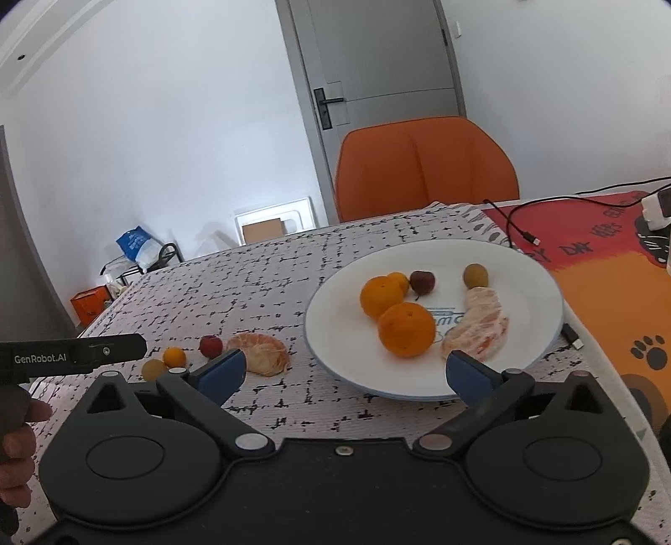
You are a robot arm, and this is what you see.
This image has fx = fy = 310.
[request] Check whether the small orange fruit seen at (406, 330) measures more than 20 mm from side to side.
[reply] Yes
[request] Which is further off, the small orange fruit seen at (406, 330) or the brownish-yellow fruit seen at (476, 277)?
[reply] That's the brownish-yellow fruit.
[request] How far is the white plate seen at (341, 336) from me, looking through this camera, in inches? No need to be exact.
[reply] Around 10 in.
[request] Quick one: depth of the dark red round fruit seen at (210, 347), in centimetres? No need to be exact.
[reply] 28 cm from the camera.
